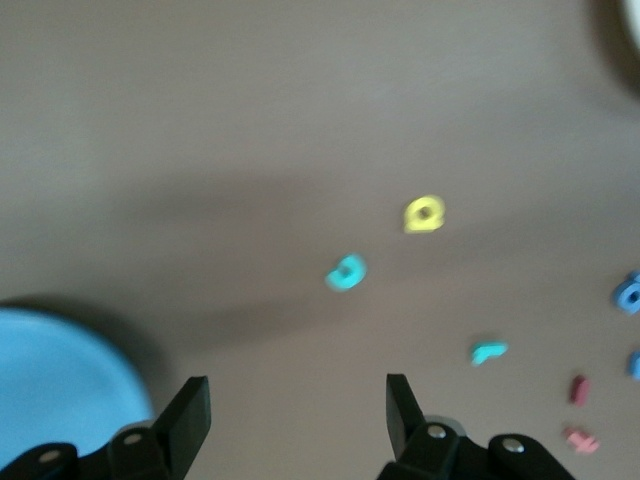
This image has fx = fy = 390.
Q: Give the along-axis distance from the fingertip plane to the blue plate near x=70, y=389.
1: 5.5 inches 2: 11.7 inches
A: 1
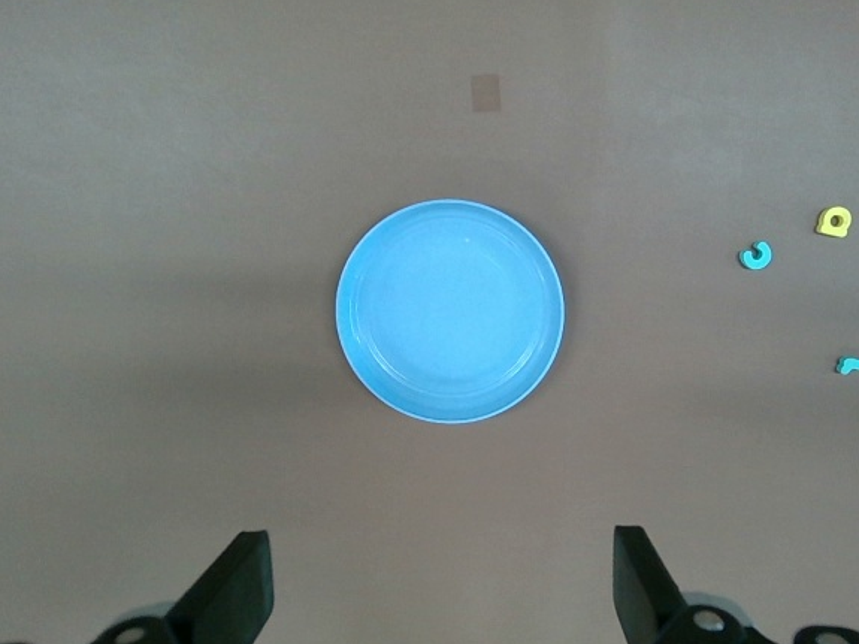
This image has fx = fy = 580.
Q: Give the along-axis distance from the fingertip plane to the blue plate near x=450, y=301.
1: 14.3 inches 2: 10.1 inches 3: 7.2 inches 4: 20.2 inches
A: 1
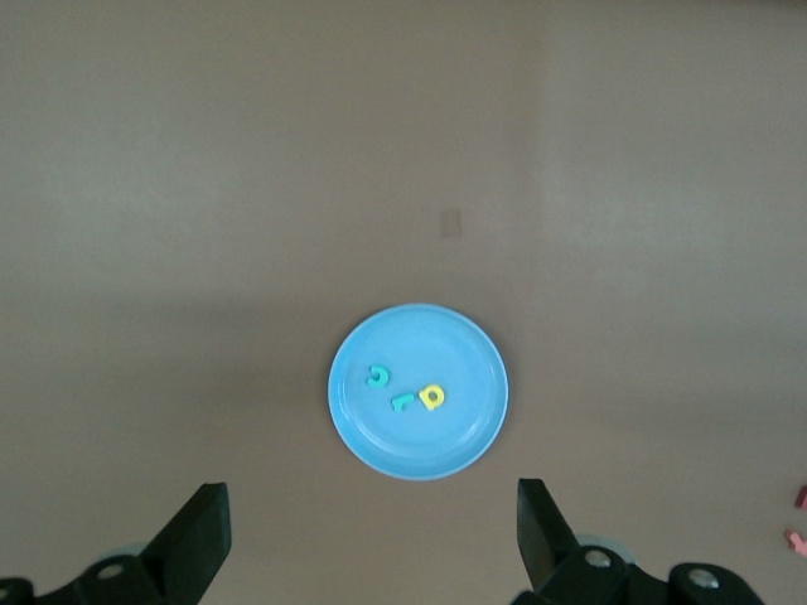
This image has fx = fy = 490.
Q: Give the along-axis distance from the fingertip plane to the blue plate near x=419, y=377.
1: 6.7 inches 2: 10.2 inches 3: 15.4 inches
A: 3
